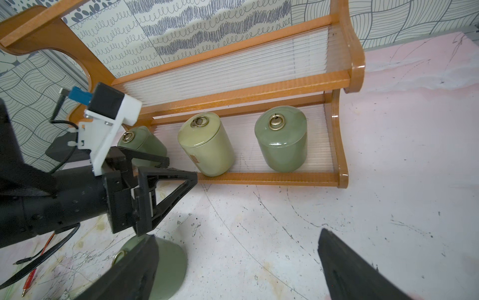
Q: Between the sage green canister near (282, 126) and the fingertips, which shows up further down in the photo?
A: the fingertips
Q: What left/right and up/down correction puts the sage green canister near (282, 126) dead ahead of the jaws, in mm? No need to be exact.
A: right by 59, then up by 9
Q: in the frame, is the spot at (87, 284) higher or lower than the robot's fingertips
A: lower
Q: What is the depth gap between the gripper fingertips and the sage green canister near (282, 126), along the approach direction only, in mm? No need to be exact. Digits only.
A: 154
